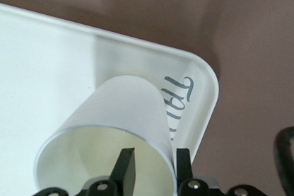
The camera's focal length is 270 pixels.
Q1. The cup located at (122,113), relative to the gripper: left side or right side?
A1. Left.

